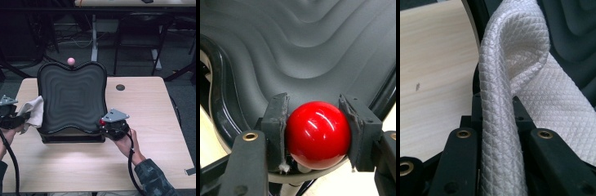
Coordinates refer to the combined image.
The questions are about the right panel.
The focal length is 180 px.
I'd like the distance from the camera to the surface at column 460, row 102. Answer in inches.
~11.1 inches
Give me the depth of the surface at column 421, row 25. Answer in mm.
~361 millimeters
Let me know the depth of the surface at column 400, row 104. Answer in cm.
~26.8 centimeters
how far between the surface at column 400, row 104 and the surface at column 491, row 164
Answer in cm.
~25.3 centimeters
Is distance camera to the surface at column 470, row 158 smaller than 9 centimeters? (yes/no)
yes
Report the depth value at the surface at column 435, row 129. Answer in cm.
~25.5 centimeters
